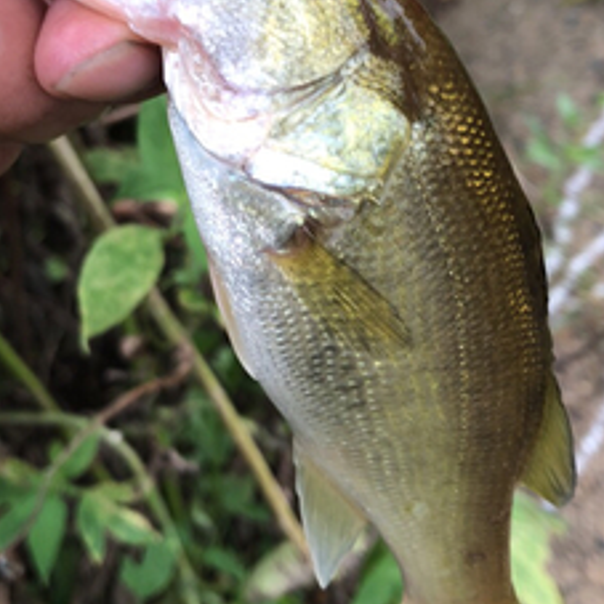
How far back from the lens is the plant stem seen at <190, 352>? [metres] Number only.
0.257
